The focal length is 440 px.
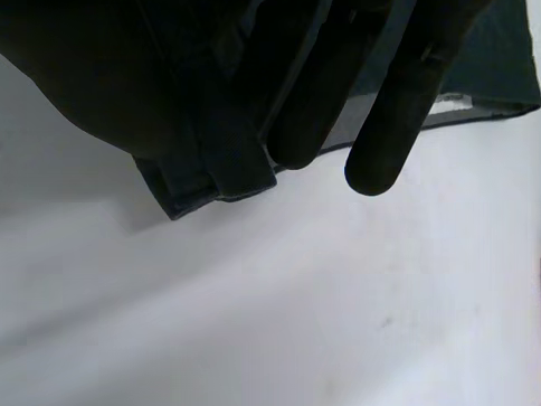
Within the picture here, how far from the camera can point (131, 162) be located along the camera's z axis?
187 millimetres

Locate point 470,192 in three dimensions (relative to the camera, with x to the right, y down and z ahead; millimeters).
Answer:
(147, -8, 335)

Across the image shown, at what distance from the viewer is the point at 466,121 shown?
1.109 feet

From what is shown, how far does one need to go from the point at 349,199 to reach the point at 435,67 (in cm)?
14.5

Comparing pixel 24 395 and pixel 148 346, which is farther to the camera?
pixel 148 346

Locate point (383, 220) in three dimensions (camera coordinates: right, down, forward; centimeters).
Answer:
(7.0, 1.1, 27.9)

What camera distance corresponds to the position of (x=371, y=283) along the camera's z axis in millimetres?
269

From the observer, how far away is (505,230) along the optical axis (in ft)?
1.183

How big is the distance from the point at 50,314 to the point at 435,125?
0.269 m

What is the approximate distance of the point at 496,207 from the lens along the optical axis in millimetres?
355

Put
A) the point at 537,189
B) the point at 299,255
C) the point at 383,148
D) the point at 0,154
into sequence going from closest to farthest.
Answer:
the point at 383,148, the point at 0,154, the point at 299,255, the point at 537,189

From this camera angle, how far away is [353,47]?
0.419 ft

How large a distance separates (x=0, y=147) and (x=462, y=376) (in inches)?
12.33

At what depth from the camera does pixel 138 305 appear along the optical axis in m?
0.185

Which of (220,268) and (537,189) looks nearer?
(220,268)

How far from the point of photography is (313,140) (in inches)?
5.24

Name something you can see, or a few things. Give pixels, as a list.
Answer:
- shirt [219,168]

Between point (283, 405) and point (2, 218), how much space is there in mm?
158
